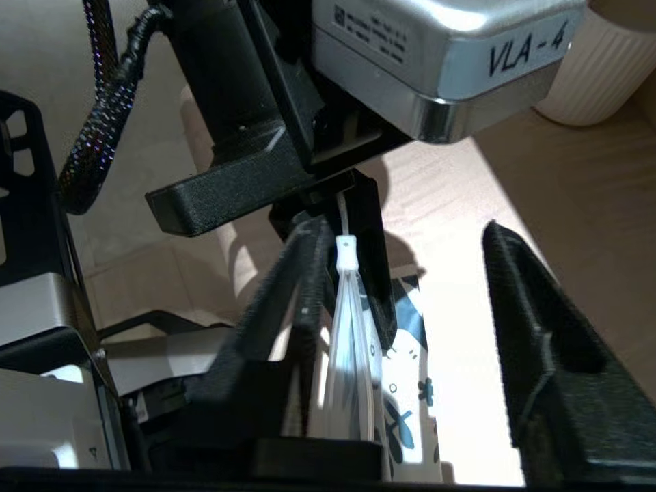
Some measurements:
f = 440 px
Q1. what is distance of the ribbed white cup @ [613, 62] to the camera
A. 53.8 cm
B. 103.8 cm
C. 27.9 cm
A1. C

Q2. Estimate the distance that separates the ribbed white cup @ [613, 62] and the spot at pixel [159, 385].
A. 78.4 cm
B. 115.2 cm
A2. A

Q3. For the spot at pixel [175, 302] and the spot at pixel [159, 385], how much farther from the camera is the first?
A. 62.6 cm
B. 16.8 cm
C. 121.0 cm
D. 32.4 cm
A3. D

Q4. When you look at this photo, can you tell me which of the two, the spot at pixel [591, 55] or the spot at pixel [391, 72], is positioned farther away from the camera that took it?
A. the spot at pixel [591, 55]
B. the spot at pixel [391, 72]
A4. A

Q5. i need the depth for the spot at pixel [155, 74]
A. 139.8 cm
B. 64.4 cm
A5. A

